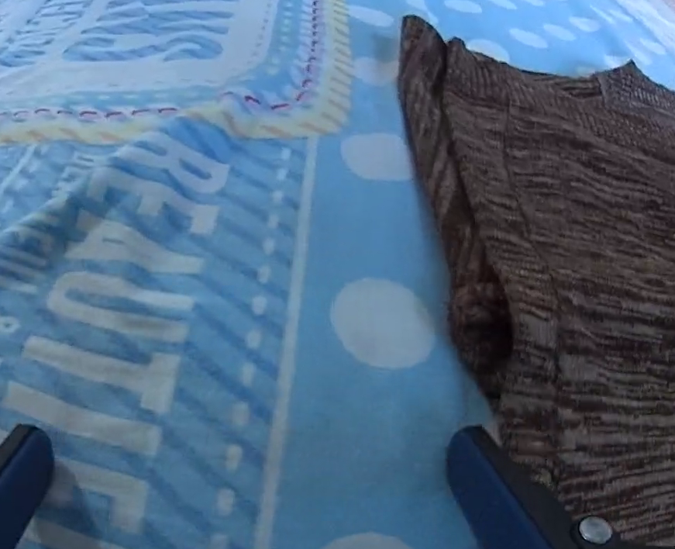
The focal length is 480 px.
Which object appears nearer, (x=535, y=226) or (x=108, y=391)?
(x=108, y=391)

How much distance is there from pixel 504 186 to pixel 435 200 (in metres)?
0.032

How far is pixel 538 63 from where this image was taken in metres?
0.277

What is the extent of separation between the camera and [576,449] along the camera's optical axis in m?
0.113

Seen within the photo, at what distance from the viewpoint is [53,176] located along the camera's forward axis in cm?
15.1

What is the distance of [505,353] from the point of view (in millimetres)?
128

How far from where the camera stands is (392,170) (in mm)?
173

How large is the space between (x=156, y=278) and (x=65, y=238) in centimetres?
3.6

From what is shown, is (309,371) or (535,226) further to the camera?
(535,226)

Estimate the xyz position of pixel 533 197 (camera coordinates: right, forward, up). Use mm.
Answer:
(76, 169, 29)

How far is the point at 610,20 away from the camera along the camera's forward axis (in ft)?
1.236

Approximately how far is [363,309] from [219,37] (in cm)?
18.0

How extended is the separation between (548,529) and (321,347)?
0.074 meters

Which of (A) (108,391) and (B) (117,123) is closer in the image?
(A) (108,391)

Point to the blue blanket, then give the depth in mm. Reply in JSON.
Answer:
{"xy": [105, 246], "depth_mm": 133}

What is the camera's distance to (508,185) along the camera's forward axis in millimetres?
171

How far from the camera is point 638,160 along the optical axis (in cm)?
20.4

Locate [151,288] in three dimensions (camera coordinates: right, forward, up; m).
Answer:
(-0.052, 0.127, -0.004)
